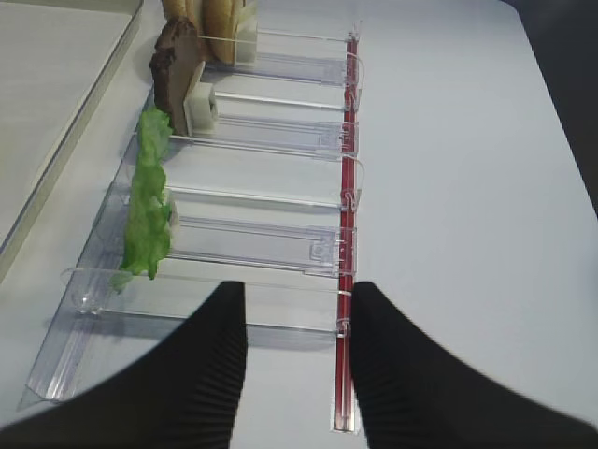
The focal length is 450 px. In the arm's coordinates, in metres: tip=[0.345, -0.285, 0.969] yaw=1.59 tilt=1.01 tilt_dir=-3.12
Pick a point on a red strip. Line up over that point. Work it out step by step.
Red strip: at (343, 383)
Spot straight below the gripper: (295, 432)
Gap right in the image ≈ 0.029 m
Gap up in the image ≈ 0.027 m
Image right, in the arm's axes = (cos(yaw), sin(yaw)) = (cos(1.59), sin(1.59)) = (-0.019, 1.000)
Image up, in the arm's axes = (-sin(yaw), cos(yaw)) = (-1.000, -0.019)
Move = gap right * image right + gap up * image up = 0.029 * (-0.019, 1.000) + 0.027 * (-1.000, -0.019) = (-0.028, 0.028) m
Target = tip + move = (0.345, -0.285) + (-0.028, 0.028) = (0.317, -0.257) m
Distance to move = sqrt((-0.028)^2 + 0.028^2) = 0.040 m
Lined up before the move (within 0.02 m)? 0.040 >= 0.02, so no
